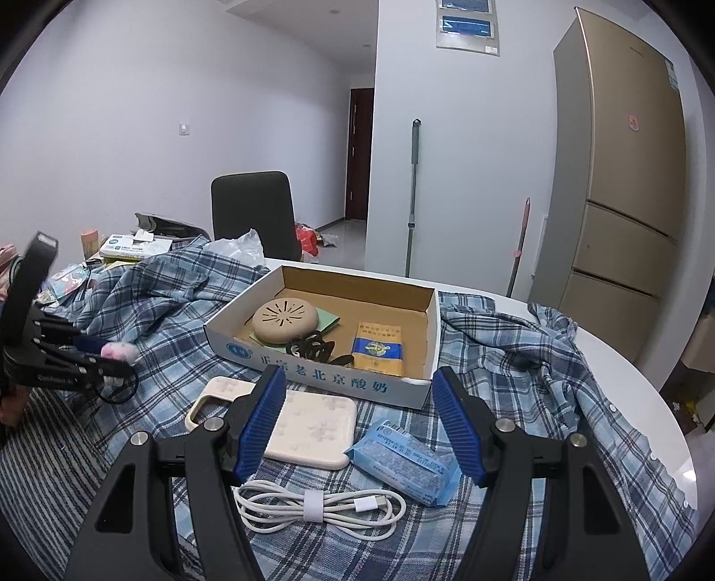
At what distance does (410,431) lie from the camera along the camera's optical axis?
0.215 m

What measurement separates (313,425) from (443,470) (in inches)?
4.27

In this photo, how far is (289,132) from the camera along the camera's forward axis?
2427 millimetres

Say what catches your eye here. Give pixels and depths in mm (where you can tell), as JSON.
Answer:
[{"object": "cream phone case", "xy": [312, 429], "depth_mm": 201}, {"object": "round tan cushion", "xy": [284, 321], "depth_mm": 314}, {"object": "coiled white cable", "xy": [312, 510]}, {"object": "blue plaid cloth", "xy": [147, 309], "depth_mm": 307}, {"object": "blue tissue pack", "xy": [402, 465], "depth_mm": 159}, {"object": "open cardboard box", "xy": [321, 380], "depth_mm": 246}]

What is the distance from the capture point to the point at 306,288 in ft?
1.381

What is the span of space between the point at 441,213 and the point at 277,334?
48.08 inches

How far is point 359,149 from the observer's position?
3709 millimetres

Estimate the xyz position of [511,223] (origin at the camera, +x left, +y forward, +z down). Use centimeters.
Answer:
(-77.5, 117.6, -37.3)

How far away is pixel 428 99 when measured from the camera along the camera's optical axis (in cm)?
106.6

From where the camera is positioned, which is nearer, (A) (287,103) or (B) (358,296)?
(B) (358,296)

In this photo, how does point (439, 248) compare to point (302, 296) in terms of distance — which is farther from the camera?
point (439, 248)

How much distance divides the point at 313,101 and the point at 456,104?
2.353m

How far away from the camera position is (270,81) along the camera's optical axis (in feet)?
6.184

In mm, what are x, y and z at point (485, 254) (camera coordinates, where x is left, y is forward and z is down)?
(-666, 1290, -226)

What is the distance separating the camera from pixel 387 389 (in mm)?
230

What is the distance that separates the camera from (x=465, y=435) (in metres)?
0.075

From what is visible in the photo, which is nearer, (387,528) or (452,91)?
(387,528)

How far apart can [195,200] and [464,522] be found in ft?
7.035
